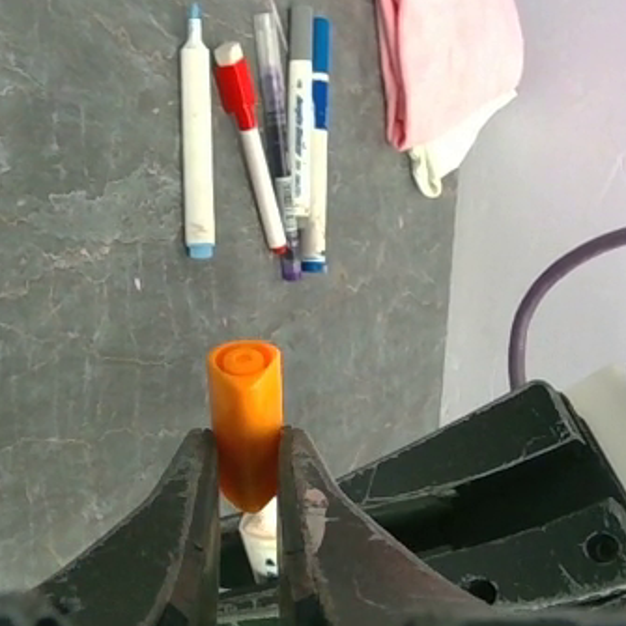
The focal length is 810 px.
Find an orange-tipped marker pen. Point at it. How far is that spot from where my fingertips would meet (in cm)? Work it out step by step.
Where the fingertips would meet: pixel (248, 451), depth ≈ 14.9 cm
Orange-tipped marker pen: pixel (243, 361), depth ≈ 13.1 cm
Ahead = object depth - fingertip depth = 13.1 - 14.9 = -1.8 cm
Right of the fingertips ≈ -0.1 cm
Down from the fingertips ≈ -1.7 cm
Distance = √(ahead² + right² + down²) = √((-1.8)² + (-0.1)² + (-1.7)²) = 2.5 cm
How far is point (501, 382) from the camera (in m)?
0.75
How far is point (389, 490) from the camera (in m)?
0.22
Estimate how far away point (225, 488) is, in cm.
14.2
